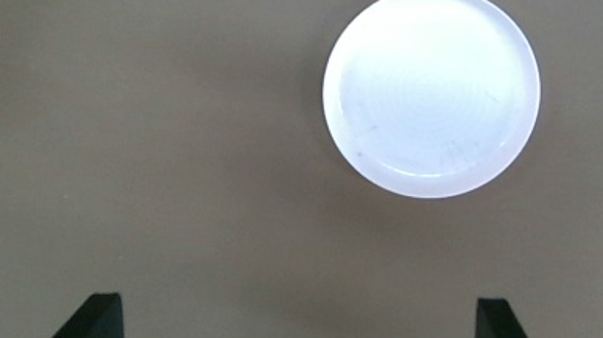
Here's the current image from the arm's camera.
Tell me if the white plate near (432, 70) is wider than 40 cm. Return JSON.
Answer: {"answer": false}
Say the depth of the white plate near (432, 70). I need it in centimetres. Return JSON.
Answer: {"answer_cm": 53.0}
